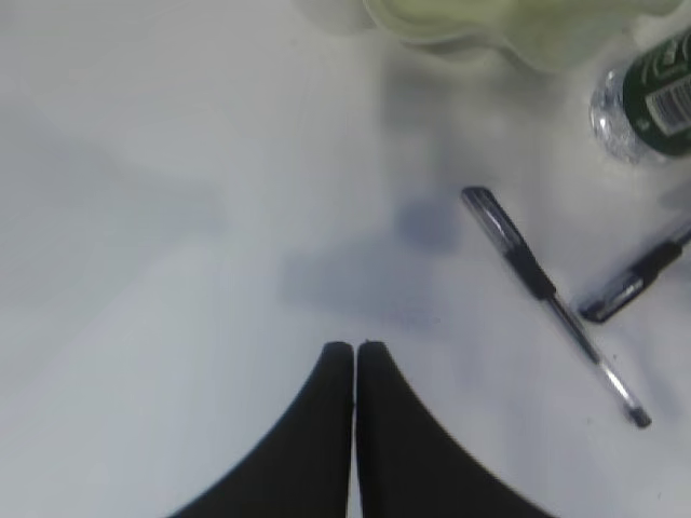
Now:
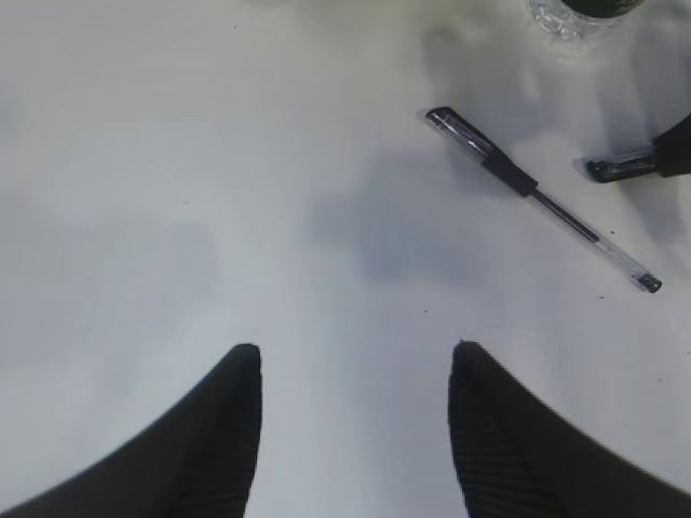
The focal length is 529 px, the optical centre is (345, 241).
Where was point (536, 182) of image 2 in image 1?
[554, 289]
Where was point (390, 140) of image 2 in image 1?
[424, 209]
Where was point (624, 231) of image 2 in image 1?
[627, 360]
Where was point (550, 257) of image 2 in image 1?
[551, 368]
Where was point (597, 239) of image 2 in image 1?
[599, 360]
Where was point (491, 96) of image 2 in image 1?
[533, 192]
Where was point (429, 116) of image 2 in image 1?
[466, 192]
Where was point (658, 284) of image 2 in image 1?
[647, 421]
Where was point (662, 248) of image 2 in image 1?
[658, 387]
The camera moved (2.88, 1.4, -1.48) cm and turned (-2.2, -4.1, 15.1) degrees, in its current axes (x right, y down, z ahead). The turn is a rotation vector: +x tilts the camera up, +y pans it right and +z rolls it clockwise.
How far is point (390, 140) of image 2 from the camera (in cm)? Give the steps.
In image 1: (424, 209)
Lens distortion: small
Without the rotation = (424, 209) rotated by (2.2, 4.1, -15.1) degrees = (449, 163)
Shift in x = 449 - 390 = 59 px
Pixels from centre = 449 - 345 = 104 px
Depth = (focal length * move right - pixels from centre * move ahead) / shift = (529 * 2.88 - 104 * (-1.48)) / 59 = (1523.52 - (-153.92)) / 59 = 1677.44 / 59 = 28.4 cm
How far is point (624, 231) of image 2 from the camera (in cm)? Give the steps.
In image 1: (627, 360)
Lens distortion: small
Without the rotation = (627, 360) rotated by (2.2, 4.1, -15.1) degrees = (695, 258)
Shift in x = 695 - 624 = 71 px
Pixels from centre = 695 - 345 = 350 px
Depth = (focal length * move right - pixels from centre * move ahead) / shift = (529 * 2.88 - 350 * (-1.48)) / 71 = (1523.52 - (-518)) / 71 = 2041.52 / 71 = 28.8 cm
